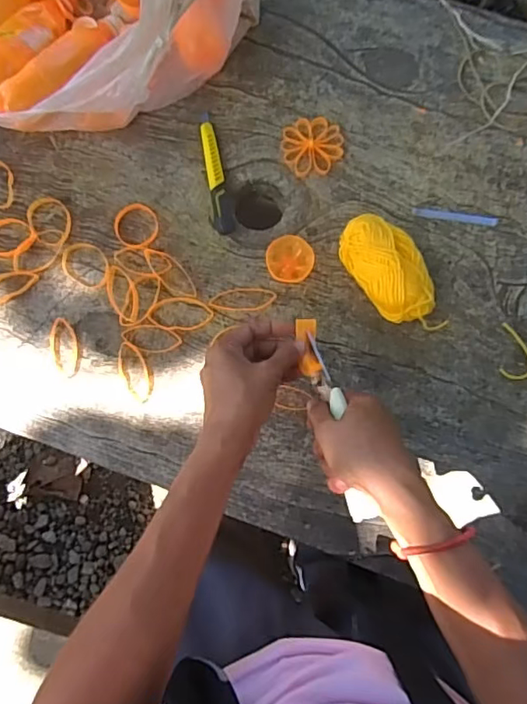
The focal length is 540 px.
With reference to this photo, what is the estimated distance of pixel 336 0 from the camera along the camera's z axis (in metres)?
0.605

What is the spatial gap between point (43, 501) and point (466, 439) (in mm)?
1063

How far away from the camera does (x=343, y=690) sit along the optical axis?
336mm

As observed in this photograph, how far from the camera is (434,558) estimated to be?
362 mm

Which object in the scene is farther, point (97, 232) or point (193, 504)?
point (97, 232)

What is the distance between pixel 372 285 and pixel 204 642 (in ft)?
1.133

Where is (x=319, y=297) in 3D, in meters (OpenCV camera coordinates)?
(0.057, -0.058, 0.573)

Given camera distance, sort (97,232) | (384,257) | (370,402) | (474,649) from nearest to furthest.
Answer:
(474,649)
(370,402)
(384,257)
(97,232)

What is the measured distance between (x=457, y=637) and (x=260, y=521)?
0.233 metres

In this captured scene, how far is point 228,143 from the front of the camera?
590 mm

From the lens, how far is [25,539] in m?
1.267

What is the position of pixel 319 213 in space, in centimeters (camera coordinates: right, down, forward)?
(5.9, -14.9, 58.3)

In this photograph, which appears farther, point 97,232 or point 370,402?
point 97,232

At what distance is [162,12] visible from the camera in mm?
455

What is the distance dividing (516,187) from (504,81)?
0.379 feet

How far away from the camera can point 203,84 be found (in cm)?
59.5

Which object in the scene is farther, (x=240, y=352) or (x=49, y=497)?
(x=49, y=497)

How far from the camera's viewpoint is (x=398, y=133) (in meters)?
0.592

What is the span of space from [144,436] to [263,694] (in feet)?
0.919

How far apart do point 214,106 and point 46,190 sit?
0.682 feet

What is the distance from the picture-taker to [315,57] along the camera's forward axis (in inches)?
23.61

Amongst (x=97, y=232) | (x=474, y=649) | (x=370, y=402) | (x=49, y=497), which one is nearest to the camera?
(x=474, y=649)

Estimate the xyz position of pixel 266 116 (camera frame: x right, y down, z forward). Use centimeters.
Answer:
(0.3, -26.0, 59.3)
